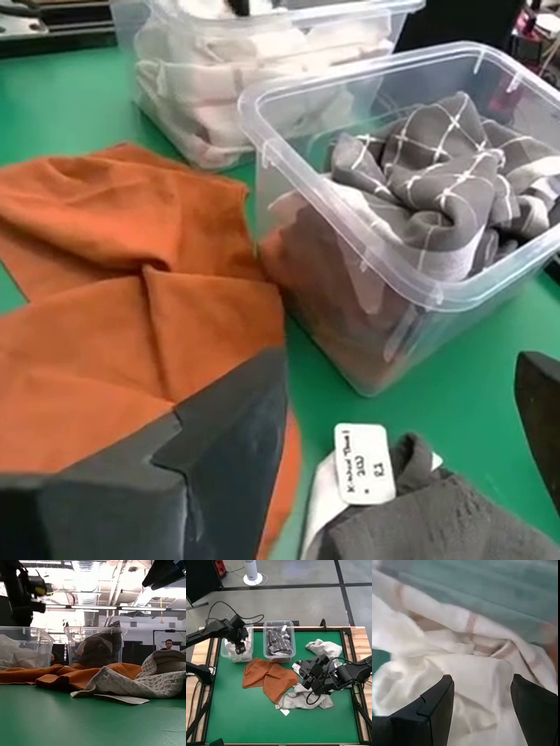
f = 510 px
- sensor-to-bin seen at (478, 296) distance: 23.5 centimeters.
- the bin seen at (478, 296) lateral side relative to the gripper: Right.
